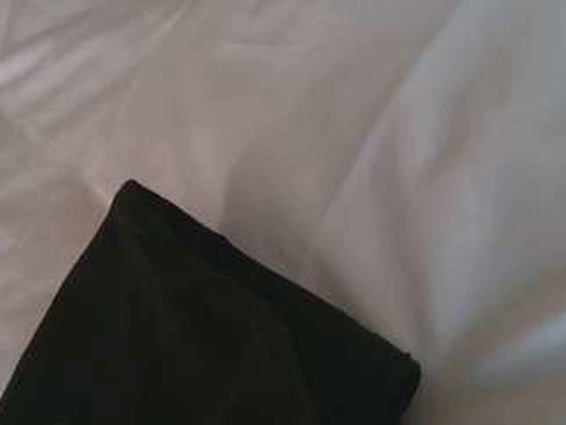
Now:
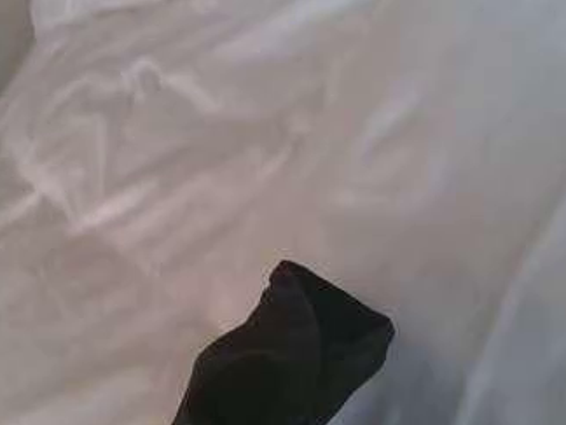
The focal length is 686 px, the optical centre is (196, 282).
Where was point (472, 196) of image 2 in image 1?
[347, 48]
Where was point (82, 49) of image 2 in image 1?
out of view
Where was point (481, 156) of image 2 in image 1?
[363, 11]
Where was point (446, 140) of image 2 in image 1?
out of view
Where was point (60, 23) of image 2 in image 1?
out of view
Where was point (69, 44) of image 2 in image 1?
out of view
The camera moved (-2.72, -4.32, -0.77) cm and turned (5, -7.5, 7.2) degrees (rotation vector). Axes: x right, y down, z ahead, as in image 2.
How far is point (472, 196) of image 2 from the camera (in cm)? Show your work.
In image 1: (347, 48)
Lens distortion: small
Without the rotation = (347, 48) rotated by (-5, 7.5, -7.2) degrees = (411, 83)
Disparity in y = 83 - 196 = -113 px
Pixels from centre = 83 - 282 = -199 px
Depth = (focal length * move down - pixels from centre * move ahead) / disparity = (686 * (-4.32) - (-199) * (-0.77)) / (-113) = (-2963.52 - 153.23) / (-113) = -3116.75 / (-113) = 27.6 cm
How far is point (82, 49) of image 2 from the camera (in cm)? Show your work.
In image 1: out of view, so can't triangulate
Estimated depth ~ 95.3 cm
